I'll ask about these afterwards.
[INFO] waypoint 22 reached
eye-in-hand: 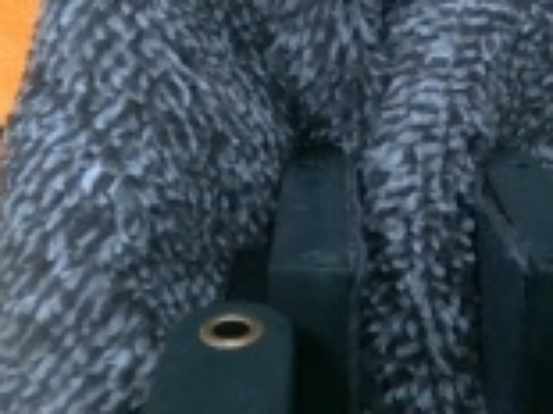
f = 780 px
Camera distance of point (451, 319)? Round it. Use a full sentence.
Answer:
Along the camera's viewing axis, point (451, 319) is 8 centimetres out.
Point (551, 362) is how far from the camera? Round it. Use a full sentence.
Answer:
The range from the camera to point (551, 362) is 7 centimetres.
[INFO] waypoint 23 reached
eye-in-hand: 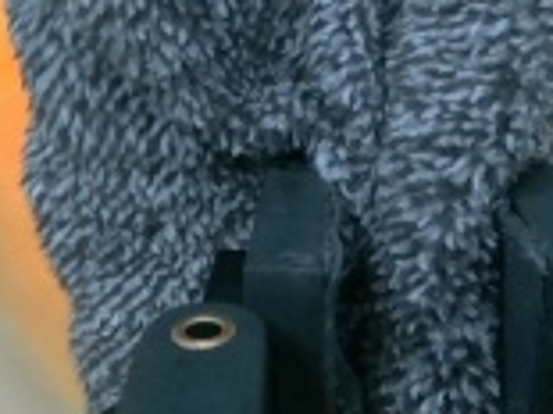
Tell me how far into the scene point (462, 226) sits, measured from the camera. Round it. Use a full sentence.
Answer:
Relative to the camera, point (462, 226) sits at a depth of 8 centimetres.
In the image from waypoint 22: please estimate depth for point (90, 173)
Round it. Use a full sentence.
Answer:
Point (90, 173) is at a depth of 8 centimetres.
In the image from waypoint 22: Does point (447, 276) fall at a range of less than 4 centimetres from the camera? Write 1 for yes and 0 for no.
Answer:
0
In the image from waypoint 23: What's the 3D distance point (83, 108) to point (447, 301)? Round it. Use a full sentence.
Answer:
The distance separating point (83, 108) and point (447, 301) is roughly 5 centimetres.
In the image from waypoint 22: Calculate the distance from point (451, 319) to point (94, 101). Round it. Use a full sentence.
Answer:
The 3D distance between point (451, 319) and point (94, 101) comes to 4 centimetres.
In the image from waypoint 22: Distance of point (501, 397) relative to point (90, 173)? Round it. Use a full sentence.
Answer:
distance from point (90, 173) to point (501, 397) is roughly 5 centimetres
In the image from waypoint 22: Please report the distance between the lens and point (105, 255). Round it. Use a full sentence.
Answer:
Seen from the camera, point (105, 255) lies at a depth of 8 centimetres.
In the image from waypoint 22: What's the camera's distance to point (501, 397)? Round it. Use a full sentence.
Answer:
Point (501, 397) lies at roughly 8 centimetres from the camera.
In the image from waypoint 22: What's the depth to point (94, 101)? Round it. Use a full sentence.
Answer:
The distance from the camera to point (94, 101) is 8 centimetres.
